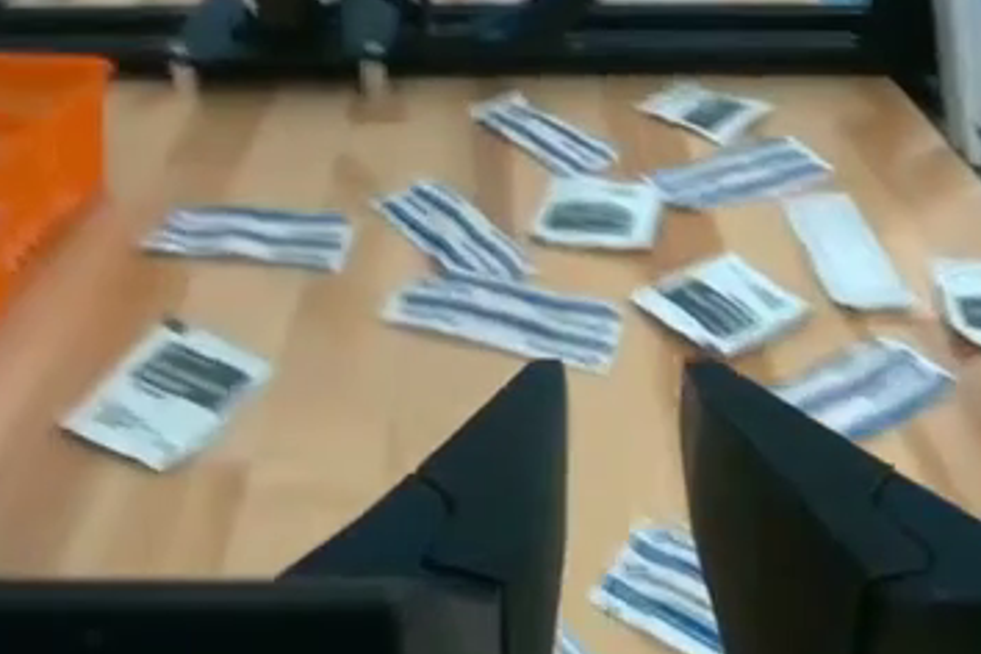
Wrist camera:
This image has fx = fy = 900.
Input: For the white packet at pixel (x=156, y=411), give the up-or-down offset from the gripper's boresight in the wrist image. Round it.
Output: down 10cm
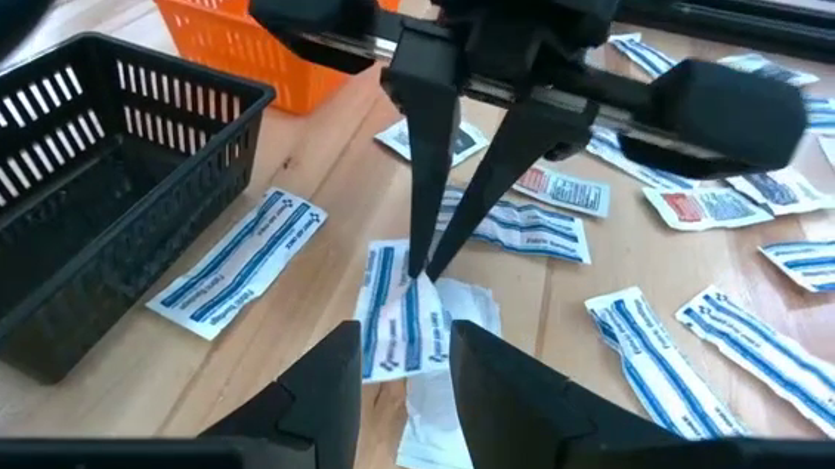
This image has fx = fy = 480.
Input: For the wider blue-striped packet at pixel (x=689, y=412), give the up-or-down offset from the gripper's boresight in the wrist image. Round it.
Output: down 6cm
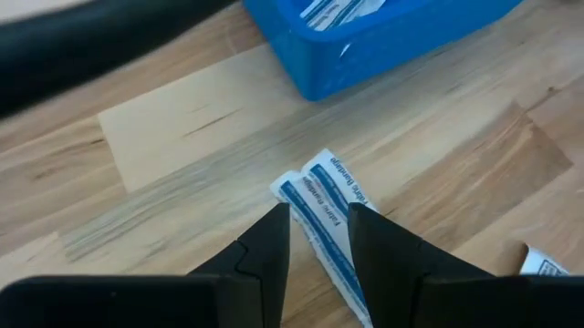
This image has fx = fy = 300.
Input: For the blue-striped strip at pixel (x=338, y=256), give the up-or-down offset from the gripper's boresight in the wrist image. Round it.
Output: down 2cm
